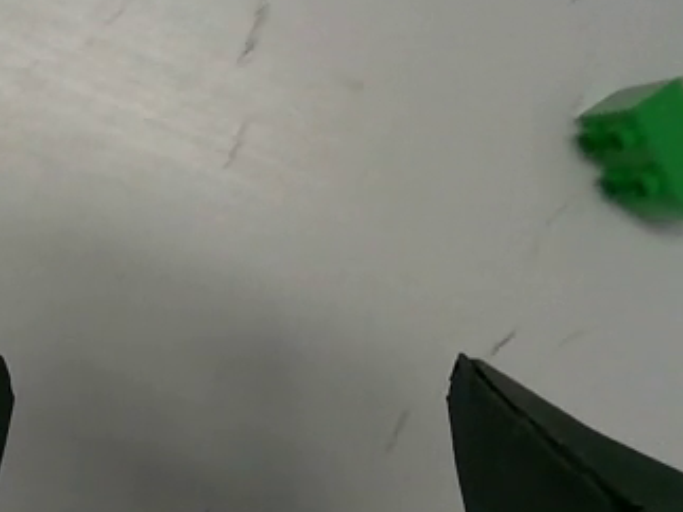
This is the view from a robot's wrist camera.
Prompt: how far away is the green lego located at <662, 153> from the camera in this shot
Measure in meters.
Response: roughly 0.252 metres

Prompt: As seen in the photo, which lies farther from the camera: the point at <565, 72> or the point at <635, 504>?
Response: the point at <565, 72>

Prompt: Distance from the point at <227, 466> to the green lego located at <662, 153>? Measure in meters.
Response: roughly 0.161 metres

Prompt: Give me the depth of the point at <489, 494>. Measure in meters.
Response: roughly 0.128 metres

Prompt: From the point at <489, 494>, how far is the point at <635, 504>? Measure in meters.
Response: roughly 0.043 metres

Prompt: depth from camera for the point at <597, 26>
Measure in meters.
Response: roughly 0.273 metres

